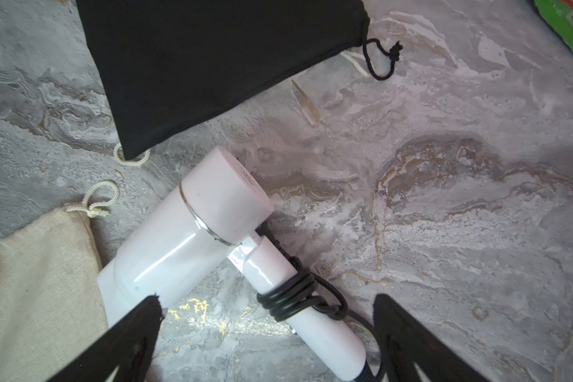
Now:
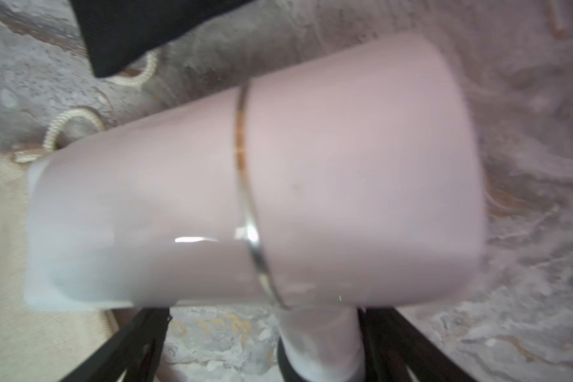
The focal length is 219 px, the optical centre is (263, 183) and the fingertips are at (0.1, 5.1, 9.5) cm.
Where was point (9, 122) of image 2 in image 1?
[58, 194]
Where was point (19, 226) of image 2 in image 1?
[60, 251]
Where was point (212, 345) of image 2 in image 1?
[182, 330]
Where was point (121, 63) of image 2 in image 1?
[133, 156]
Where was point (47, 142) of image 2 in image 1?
[84, 201]
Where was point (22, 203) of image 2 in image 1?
[64, 236]
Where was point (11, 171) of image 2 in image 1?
[62, 217]
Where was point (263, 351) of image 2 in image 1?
[217, 324]
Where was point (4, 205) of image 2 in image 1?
[51, 239]
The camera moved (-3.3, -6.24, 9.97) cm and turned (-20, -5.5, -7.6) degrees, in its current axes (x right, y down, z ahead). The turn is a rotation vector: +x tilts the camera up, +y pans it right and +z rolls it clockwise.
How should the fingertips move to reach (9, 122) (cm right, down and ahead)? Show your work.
In image 1: (58, 194)
Lens distortion: small
Corrected for the turn = (58, 194) rotated by (20, 5.5, 7.6) degrees = (88, 92)
Shift in x = 88 − 9 = 79 px
Pixels from centre = 88 − 263 = -175 px
Depth = (focal length × move right − pixels from centre × move ahead) ÷ shift = (219 × (-3.3) − (-175) × 9.97) ÷ 79 = (-722.7 − (-1744.75)) ÷ 79 = 1022.05 ÷ 79 = 12.9 cm
Right of the camera ≈ -15.0 cm
Down from the camera ≈ -3.4 cm
From the fingertips = (right, down, depth) − fingertips = (-15.0, -3.4, 12.9) − (0.1, 5.1, 9.5) = (-15.1, -8.5, 3.4) cm
Would closing now pinch that exact spot? no
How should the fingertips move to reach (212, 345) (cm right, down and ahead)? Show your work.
In image 1: (182, 330)
Lens distortion: small
Corrected for the turn = (182, 330) rotated by (20, 5.5, 7.6) degrees = (204, 226)
Shift in y = 226 − 345 = -119 px
Pixels from centre = 226 − 183 = 43 px
Depth = (focal length × move down − pixels from centre × move ahead) ÷ shift = (219 × (-6.24) − 43 × 9.97) ÷ (-119) = (-1366.56 − 428.71) ÷ (-119) = -1795.27 ÷ (-119) = 15.1 cm
Right of the camera ≈ -3.5 cm
Down from the camera ≈ 10.5 cm
From the fingertips = (right, down, depth) − fingertips = (-3.5, 10.5, 15.1) − (0.1, 5.1, 9.5) = (-3.6, 5.4, 5.6) cm
Would closing now pinch that exact spot? no
